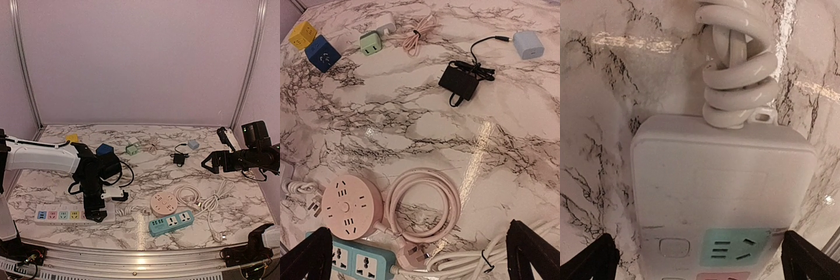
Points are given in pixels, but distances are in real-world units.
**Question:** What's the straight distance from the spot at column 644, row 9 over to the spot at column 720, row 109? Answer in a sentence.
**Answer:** distance from the spot at column 644, row 9 to the spot at column 720, row 109 is roughly 5.9 centimetres

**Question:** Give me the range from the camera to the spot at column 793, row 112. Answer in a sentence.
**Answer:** The camera depth at the spot at column 793, row 112 is 9.6 centimetres.

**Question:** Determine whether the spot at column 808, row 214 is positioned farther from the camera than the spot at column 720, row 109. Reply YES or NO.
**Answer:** YES

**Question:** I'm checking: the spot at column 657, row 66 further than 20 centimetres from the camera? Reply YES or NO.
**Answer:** NO

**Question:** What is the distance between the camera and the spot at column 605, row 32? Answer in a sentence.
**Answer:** The spot at column 605, row 32 sits 7.7 centimetres from the camera.

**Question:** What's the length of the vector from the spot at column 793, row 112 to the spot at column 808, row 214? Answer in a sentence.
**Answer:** The distance from the spot at column 793, row 112 to the spot at column 808, row 214 is 8.3 centimetres.

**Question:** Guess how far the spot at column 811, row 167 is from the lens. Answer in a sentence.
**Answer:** Looking through the camera, the spot at column 811, row 167 is about 7.3 centimetres away.

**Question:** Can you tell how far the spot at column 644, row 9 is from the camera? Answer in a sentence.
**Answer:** The range from the camera to the spot at column 644, row 9 is 7.5 centimetres.

